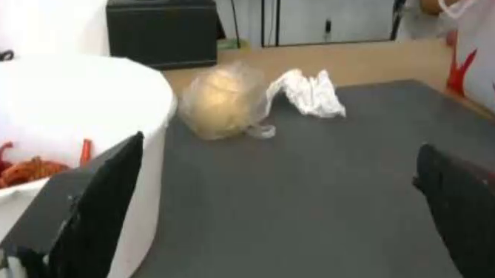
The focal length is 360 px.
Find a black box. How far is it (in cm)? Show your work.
Position in the image: (159, 31)
Edges: (108, 32), (216, 32)
Size in the image = 216 - 108 = 108 px
Actual size: about 19.7 cm
Depth = focal length * actual size / size in the image = 360 * 19.7 / 108 = 65.7 cm
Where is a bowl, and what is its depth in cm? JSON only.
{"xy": [45, 103], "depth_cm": 36.8}
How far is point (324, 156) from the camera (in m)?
0.430
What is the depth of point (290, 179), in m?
0.391
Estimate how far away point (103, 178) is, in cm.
10.1
